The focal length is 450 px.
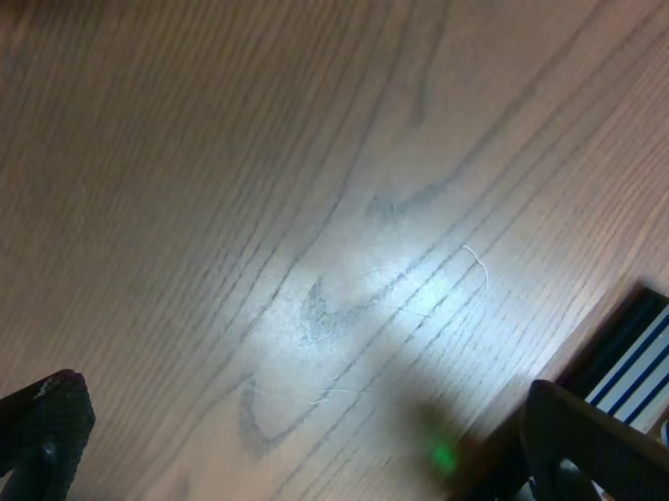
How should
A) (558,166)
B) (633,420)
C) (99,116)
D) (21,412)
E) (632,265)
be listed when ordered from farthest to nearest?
(633,420)
(632,265)
(558,166)
(99,116)
(21,412)

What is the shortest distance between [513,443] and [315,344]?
0.597 feet

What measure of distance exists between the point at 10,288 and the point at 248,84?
15.6cm

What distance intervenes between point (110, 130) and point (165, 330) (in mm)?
108

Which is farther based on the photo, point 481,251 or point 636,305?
point 636,305

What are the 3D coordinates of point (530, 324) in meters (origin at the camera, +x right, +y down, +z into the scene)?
(0.128, 0.049, 0.306)

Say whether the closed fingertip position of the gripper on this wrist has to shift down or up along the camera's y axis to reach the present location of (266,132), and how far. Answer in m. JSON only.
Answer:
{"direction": "up", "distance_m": 0.092}

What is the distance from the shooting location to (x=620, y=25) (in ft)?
0.820

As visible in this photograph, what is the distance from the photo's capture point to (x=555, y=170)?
27.0 centimetres

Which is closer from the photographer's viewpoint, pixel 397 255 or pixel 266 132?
pixel 266 132

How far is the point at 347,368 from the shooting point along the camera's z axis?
281 mm

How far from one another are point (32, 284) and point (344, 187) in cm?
16.7

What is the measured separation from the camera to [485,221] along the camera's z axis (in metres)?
0.270

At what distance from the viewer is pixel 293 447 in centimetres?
29.2

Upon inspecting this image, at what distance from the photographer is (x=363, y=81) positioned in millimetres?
224

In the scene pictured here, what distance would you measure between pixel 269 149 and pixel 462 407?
8.59 inches

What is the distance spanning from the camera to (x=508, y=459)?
1.132 feet

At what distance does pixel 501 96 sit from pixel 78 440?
0.243 m

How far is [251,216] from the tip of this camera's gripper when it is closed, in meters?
0.152

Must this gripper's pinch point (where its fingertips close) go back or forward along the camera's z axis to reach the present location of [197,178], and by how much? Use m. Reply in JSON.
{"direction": "forward", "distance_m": 0.124}

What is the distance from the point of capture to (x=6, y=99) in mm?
186

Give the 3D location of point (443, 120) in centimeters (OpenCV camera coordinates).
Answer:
(5.7, -6.9, 24.2)

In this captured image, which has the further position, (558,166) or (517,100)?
(558,166)

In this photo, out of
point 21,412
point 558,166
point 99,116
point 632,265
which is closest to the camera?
point 21,412

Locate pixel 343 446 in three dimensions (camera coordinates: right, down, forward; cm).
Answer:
(0.5, 13.0, 30.2)

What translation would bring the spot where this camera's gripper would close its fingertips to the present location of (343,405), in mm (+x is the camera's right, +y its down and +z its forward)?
(13, 65, 196)

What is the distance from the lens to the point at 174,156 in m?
0.213
